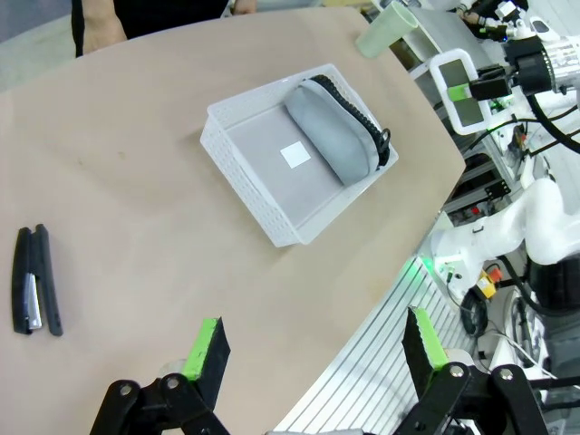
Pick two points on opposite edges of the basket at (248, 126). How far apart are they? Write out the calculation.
Actual span: about 21.3 cm
Opposite edges: (257, 88), (344, 209)
Span in pixels = sqrt((344 - 257)^2 + (209 - 88)^2) = 149 px
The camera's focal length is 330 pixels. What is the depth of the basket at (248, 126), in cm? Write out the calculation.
Distance = focal length * actual span / span in pixels = 330 * 21.3 / 149 = 47.2 cm
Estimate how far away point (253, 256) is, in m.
0.444
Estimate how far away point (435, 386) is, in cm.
8.4
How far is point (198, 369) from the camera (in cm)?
11.2
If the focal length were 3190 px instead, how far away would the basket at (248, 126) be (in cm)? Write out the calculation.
Distance = focal length * actual span / span in pixels = 3190 * 21.3 / 149 = 456.0 cm
